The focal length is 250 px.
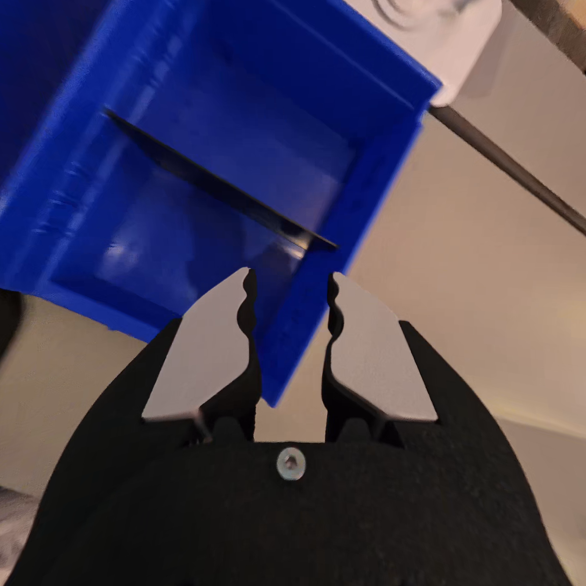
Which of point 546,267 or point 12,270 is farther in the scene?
point 546,267

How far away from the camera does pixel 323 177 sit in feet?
0.914

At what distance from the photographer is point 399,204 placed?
299 mm

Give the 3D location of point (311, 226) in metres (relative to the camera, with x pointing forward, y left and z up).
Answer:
(0.279, -0.021, 0.076)

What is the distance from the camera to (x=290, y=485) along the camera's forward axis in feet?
0.151

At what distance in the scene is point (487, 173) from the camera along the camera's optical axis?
0.317 metres

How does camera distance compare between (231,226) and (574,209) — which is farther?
(574,209)

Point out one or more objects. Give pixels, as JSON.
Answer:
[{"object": "thin black divider", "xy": [222, 190]}]

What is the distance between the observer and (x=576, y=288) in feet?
1.160

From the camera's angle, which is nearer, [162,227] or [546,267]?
[162,227]

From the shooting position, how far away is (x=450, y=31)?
0.292 metres

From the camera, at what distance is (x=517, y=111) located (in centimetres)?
31.9

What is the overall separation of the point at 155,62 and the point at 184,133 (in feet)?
0.197

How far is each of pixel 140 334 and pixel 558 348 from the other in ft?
1.753

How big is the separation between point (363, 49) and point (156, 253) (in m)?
0.252

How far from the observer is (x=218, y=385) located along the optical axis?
6.7 centimetres

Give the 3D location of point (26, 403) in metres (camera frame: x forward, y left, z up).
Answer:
(0.242, 0.263, -0.108)

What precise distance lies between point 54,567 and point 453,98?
0.452 metres
